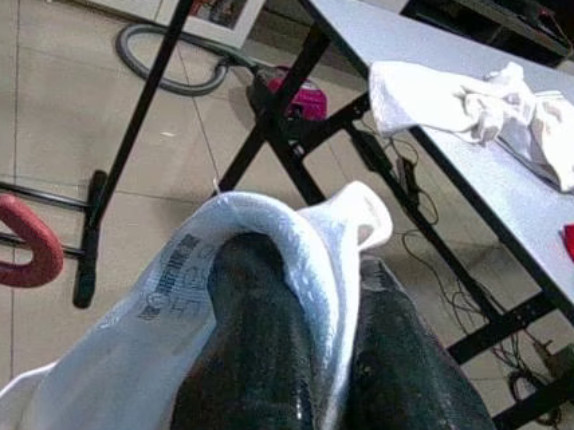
> How far apart, point to point, are the spot at x=508, y=137 and the spot at x=322, y=231? Answer in millimeters. Number only.
725
> Tell me the distance from the camera to the spot at x=322, y=231. Answer in millimeters. Number only.
79
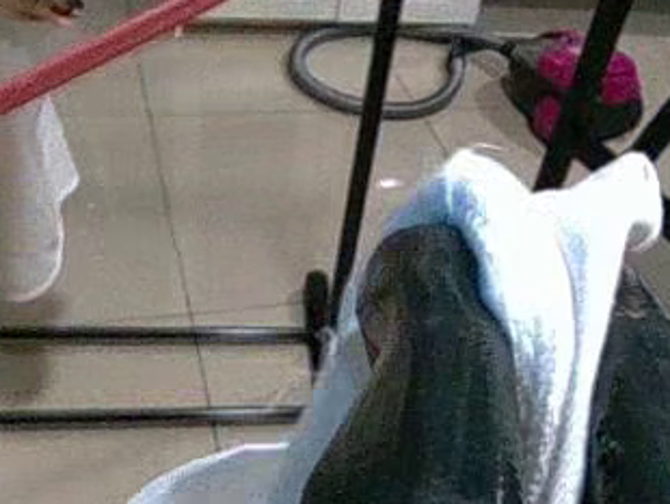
> How far apart, point to point, are the spot at x=627, y=342 and the spot at x=664, y=420? Answer in millimeters. Number only.
9
> Tell me the distance from the camera to the spot at x=3, y=61. Answer in millimeters. Number only.
807
